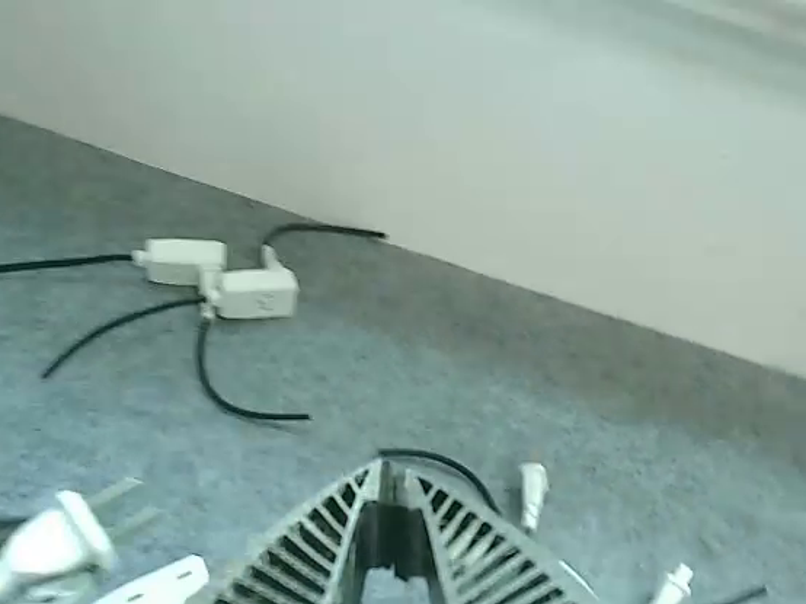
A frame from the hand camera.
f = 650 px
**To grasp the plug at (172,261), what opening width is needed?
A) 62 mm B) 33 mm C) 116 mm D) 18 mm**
B

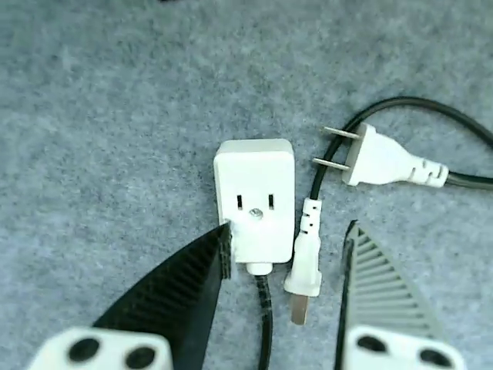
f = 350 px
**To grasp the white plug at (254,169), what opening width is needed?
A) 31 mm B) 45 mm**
A

